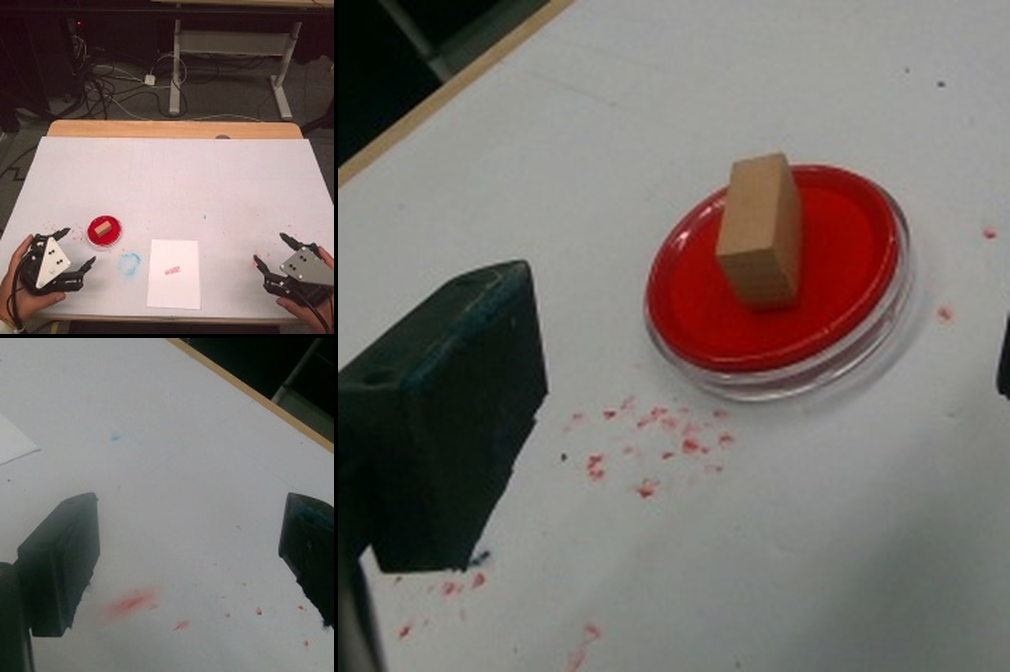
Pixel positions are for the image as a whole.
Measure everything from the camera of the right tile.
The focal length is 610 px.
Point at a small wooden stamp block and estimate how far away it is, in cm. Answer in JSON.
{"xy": [759, 233], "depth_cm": 14.8}
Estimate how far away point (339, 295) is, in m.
0.29
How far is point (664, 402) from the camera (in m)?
0.18
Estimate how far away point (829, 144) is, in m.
0.22
